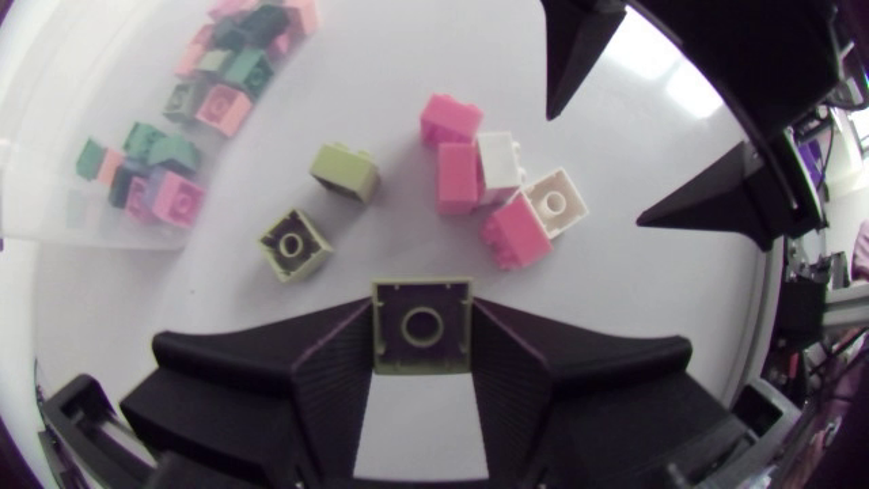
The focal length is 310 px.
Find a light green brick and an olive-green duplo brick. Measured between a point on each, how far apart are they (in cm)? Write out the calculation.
Light green brick: at (296, 250), depth: about 16.3 cm
Olive-green duplo brick: at (345, 174), depth: about 15.7 cm
Offset across the image: about 5.1 cm
Depth offset = 16.3 - 15.7 = 0.6 cm
Distance = sqrt(offset across the image^2 + depth offset^2) = sqrt(5.1^2 + 0.6^2) = 5.1 cm
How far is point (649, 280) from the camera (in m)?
0.17
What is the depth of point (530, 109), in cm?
19.8
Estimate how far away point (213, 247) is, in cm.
18.3
